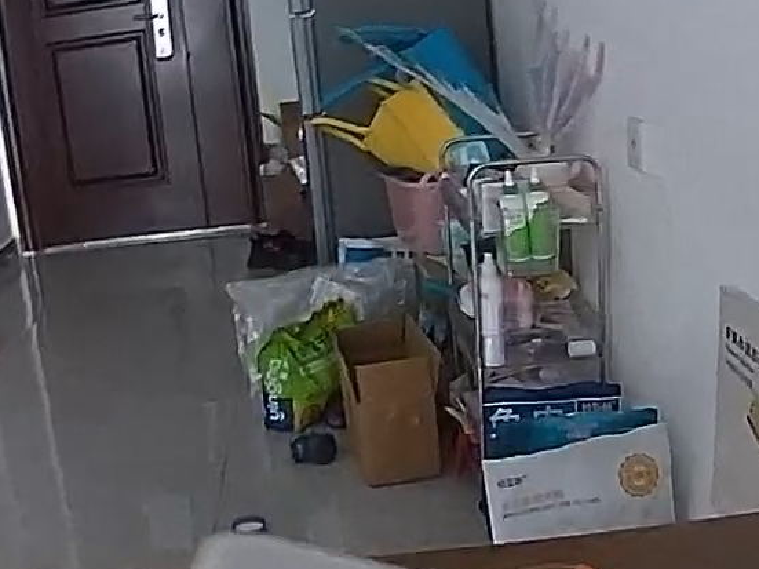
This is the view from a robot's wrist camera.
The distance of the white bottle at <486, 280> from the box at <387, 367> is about 0.33 m.
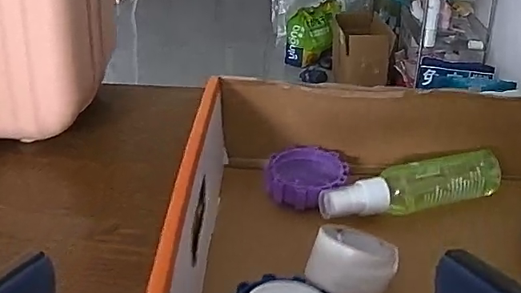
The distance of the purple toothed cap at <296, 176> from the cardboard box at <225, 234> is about 0.06 m.
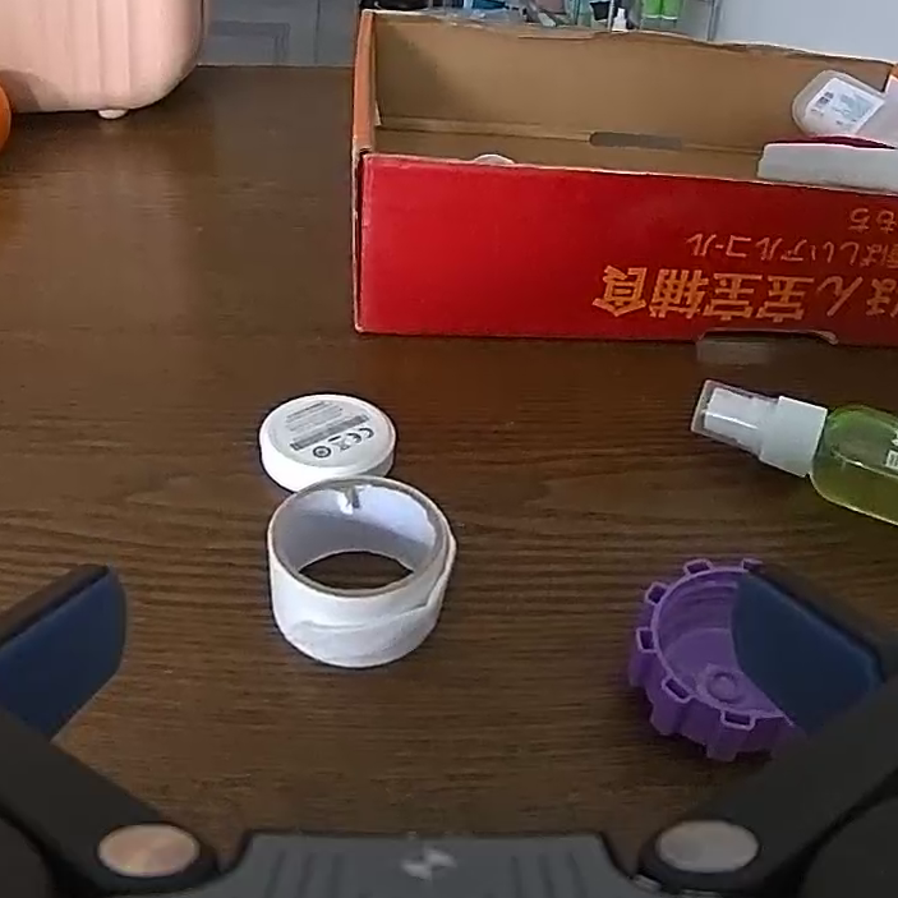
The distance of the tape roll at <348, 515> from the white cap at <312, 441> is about 0.04 m.
